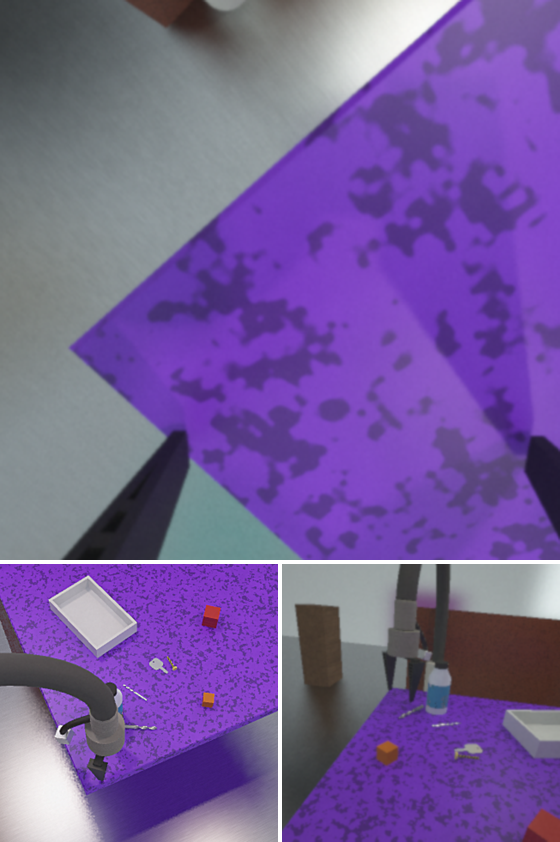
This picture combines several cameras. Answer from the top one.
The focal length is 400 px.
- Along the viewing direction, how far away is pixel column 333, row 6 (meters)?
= 0.635
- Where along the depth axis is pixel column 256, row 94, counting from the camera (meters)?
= 0.699
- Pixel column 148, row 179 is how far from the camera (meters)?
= 0.778
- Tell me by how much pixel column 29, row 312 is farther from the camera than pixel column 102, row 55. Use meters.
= 0.199
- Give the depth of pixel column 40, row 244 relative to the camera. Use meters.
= 0.852
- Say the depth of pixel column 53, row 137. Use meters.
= 0.772
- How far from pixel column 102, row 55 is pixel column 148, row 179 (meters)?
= 0.224
